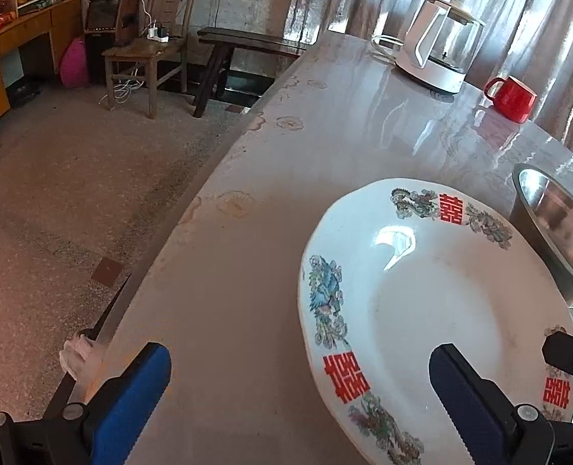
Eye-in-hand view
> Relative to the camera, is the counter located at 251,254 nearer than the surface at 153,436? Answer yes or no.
No.
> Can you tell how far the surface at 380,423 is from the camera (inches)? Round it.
The surface at 380,423 sits about 4 in away.
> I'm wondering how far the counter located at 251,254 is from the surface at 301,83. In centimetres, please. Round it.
Approximately 27 cm.
